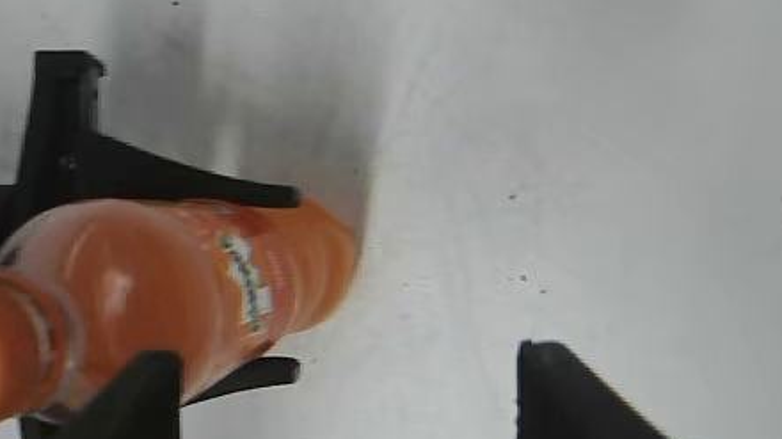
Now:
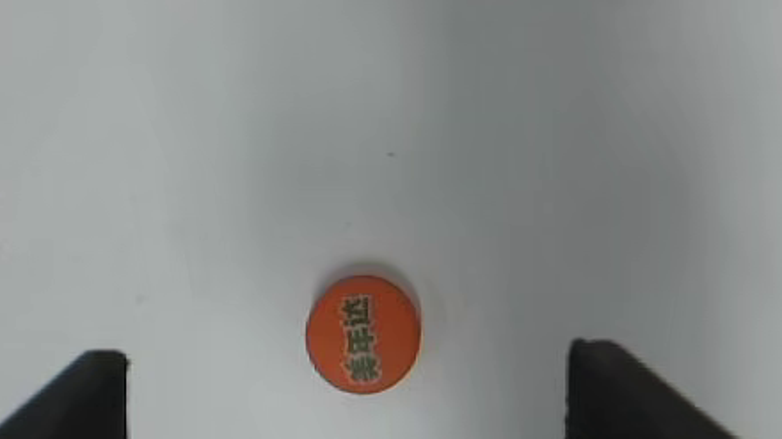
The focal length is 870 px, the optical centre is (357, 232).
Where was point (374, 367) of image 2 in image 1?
out of view
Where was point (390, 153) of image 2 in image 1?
out of view
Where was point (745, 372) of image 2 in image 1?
out of view
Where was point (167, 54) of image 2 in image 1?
out of view
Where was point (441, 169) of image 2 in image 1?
out of view
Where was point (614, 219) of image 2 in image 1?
out of view
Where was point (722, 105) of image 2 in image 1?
out of view
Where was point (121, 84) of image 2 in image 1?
out of view
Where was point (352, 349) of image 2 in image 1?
out of view
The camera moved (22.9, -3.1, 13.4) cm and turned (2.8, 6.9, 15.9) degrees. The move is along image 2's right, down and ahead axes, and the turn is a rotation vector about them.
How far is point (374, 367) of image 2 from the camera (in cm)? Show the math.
Match in image 1: out of view, so can't triangulate
Estimated depth ≈ 21.1 cm
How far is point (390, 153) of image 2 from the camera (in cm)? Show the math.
Match in image 1: out of view, so can't triangulate
Estimated depth ≈ 21.8 cm
